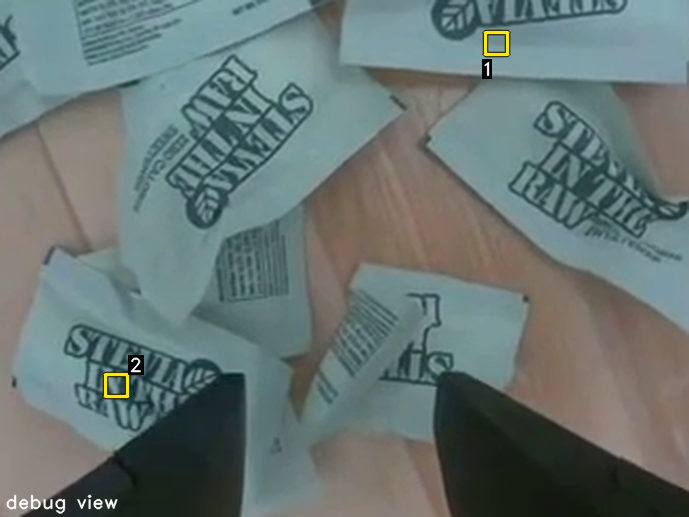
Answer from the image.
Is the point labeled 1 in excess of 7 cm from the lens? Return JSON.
{"result": true}
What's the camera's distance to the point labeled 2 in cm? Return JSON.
{"result_cm": 13}
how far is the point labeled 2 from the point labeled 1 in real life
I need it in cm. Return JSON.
{"result_cm": 10}
